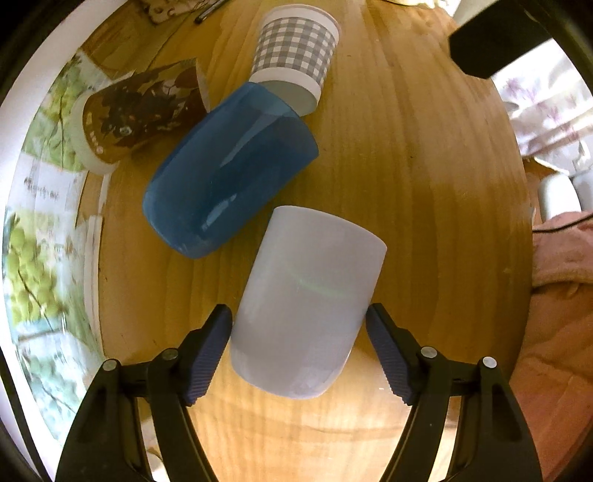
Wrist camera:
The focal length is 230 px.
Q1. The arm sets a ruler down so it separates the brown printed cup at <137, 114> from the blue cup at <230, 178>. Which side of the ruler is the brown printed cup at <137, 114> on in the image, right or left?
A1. Left.

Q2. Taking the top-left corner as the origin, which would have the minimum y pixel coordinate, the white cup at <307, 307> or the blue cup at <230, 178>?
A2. The blue cup.

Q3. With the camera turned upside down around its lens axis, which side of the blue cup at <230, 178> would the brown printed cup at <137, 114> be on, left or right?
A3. Right.

